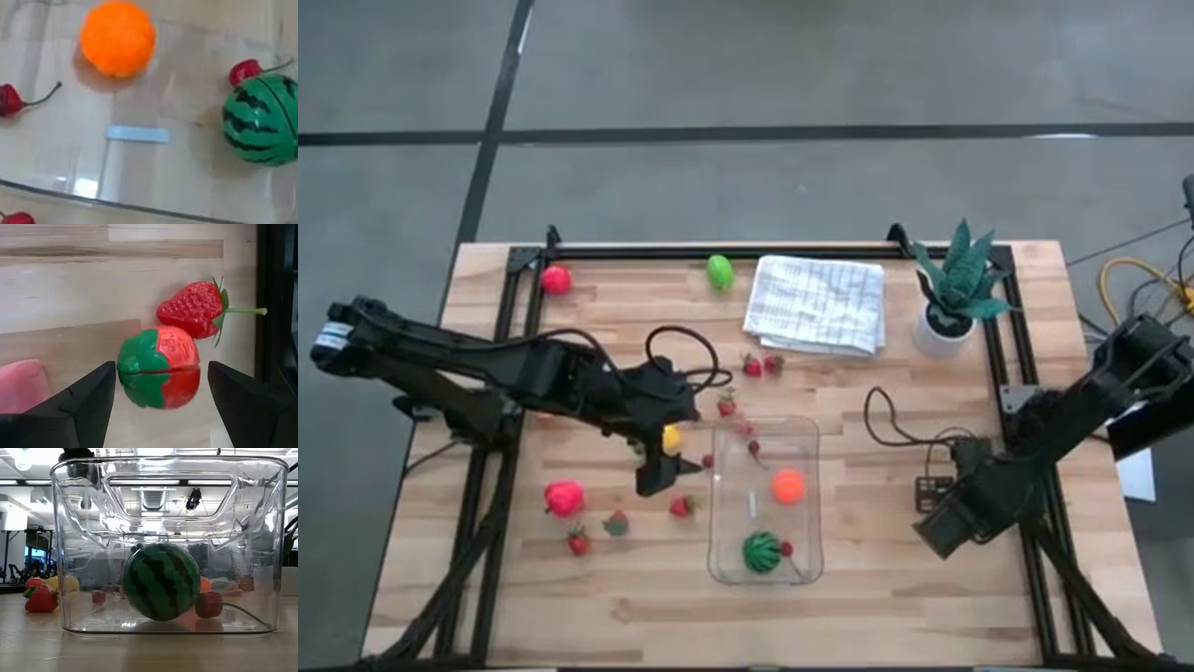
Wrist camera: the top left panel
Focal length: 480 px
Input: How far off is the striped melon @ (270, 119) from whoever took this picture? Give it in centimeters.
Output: 31.0
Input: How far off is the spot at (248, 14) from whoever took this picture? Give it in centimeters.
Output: 42.3
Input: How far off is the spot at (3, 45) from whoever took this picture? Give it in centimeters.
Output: 34.6
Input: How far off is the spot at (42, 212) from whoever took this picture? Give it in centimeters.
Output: 31.4
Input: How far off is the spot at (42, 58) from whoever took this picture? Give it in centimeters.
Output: 35.1
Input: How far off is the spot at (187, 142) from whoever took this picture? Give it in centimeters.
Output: 36.4
